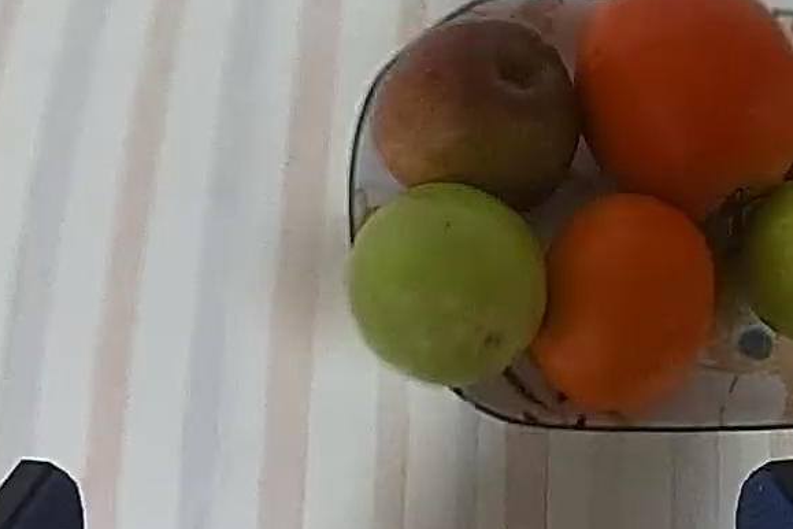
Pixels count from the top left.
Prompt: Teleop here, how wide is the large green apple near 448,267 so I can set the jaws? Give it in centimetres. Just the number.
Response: 5.3

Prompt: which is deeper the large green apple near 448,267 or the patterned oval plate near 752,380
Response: patterned oval plate

